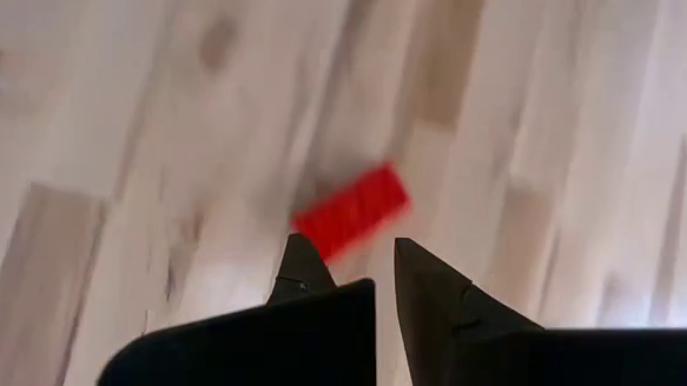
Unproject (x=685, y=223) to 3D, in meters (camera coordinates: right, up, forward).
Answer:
(0.255, -0.022, 0.270)

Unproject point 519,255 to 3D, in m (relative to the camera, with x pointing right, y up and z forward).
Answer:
(0.116, -0.042, 0.248)

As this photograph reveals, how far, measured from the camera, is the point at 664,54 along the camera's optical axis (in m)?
0.270

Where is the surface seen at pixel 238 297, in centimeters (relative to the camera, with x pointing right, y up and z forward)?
(-5.9, -5.9, 22.0)

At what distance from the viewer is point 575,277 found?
0.834 feet

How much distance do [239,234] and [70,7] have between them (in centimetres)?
15.1

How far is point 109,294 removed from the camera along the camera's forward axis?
20.9cm

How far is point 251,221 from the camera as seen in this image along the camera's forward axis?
222mm

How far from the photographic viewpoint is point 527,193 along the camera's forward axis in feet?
0.820

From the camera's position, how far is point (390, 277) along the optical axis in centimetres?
23.3

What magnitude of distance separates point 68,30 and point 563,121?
30.4 cm

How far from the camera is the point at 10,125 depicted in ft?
0.668

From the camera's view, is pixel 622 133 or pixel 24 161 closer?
pixel 24 161

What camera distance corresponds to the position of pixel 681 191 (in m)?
0.270

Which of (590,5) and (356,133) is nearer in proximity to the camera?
(356,133)

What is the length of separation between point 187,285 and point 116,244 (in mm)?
43

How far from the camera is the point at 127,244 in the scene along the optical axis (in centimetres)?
21.1

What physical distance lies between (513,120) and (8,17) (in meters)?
0.292

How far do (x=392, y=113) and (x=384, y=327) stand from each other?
5.17 inches

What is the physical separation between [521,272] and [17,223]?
29.0 cm

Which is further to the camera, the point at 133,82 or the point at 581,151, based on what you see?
the point at 581,151
